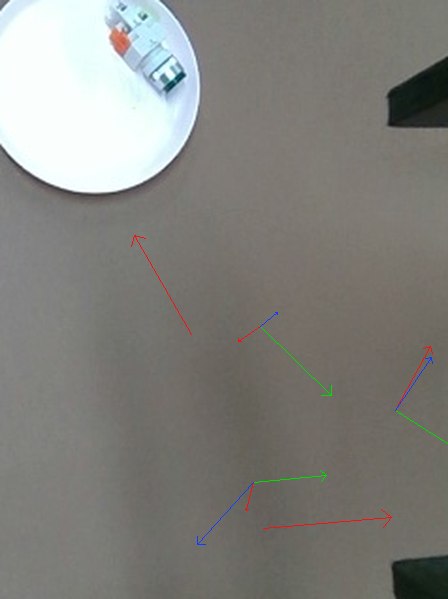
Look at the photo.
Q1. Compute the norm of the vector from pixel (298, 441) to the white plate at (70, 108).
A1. Best guess: 35.3 cm.

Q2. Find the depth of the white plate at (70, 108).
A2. I'd estimate 60.1 cm.

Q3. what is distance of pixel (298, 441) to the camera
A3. Its depth is about 66.5 cm.

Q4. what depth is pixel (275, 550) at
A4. Looks like 65.7 cm.

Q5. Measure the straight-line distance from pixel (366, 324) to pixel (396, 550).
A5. That's roughly 21.1 cm.

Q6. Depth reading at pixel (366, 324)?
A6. Roughly 68.6 cm from the viewpoint.

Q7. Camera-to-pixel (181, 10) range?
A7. It's about 63.4 cm away.

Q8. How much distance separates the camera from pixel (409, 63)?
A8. It's about 70.1 cm away.

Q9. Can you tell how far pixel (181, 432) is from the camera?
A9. Roughly 63.1 cm.

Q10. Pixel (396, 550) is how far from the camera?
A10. Close to 69.4 cm.

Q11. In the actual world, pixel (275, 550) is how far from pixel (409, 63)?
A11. It comes to 46.4 cm.

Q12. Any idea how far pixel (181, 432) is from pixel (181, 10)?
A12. The distance is about 36.7 cm.

